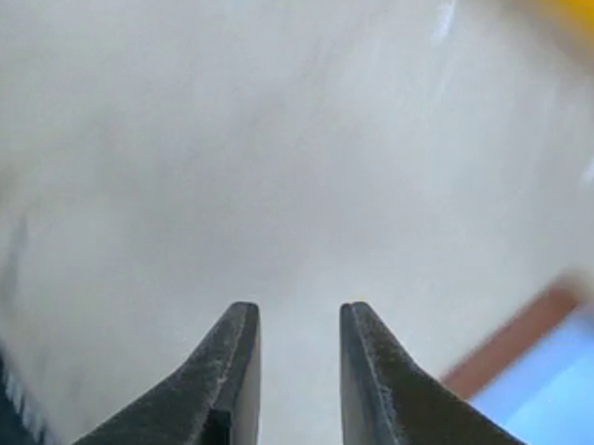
Question: From the camera, how far is the spot at pixel (266, 412) (m)? Number only.
Answer: 0.298

Question: The spot at pixel (249, 212) is how far from the spot at pixel (553, 44) (m)? Number only.
Answer: 0.123

Question: Find out if the spot at pixel (48, 53) is farther than 0.2 m from the camera
Yes or no?
Answer: Yes

Question: How much distance separates the camera from the spot at pixel (242, 355) (m)? Number only.
Answer: 0.113

